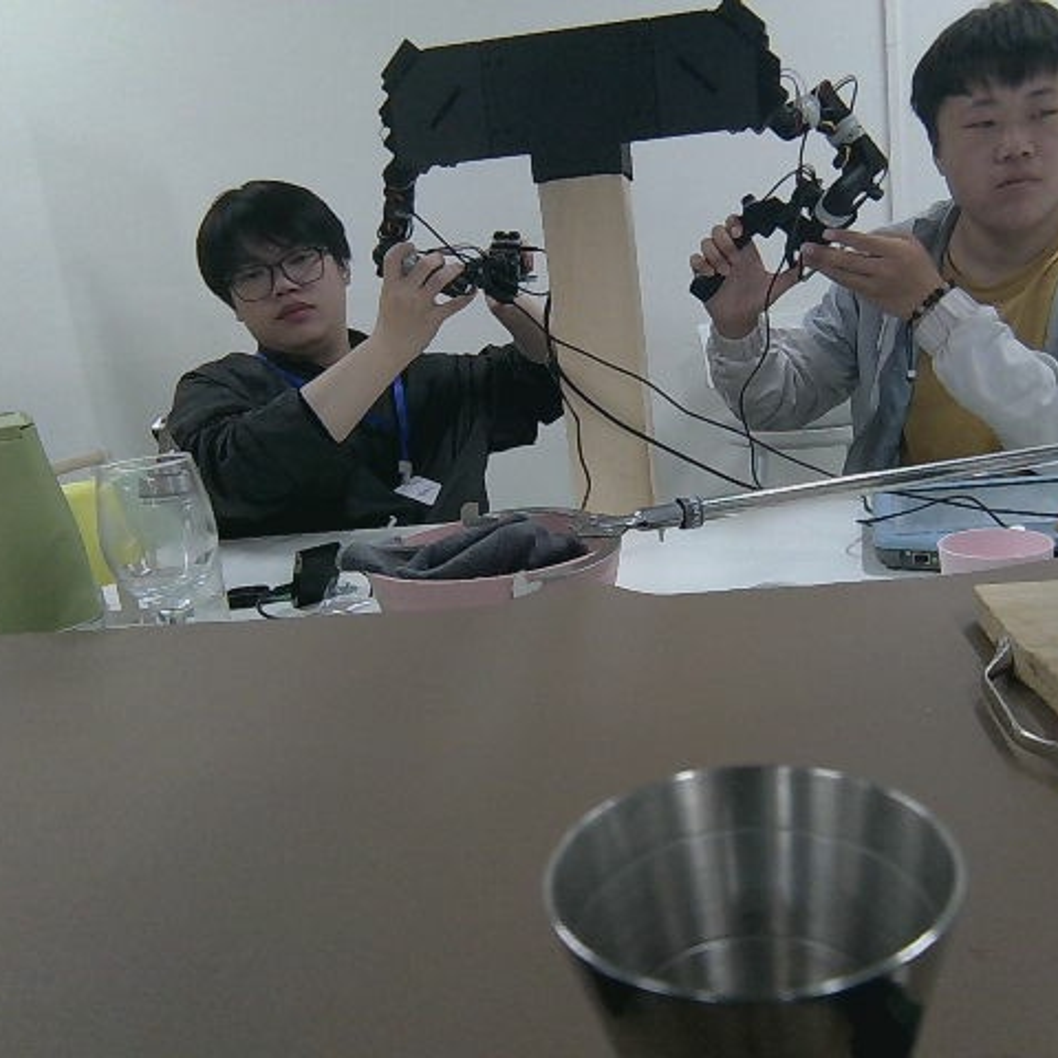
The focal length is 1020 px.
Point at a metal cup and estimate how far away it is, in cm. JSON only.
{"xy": [754, 913], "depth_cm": 13.5}
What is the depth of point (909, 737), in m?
0.39
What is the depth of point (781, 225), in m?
1.27
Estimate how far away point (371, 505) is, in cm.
141.3
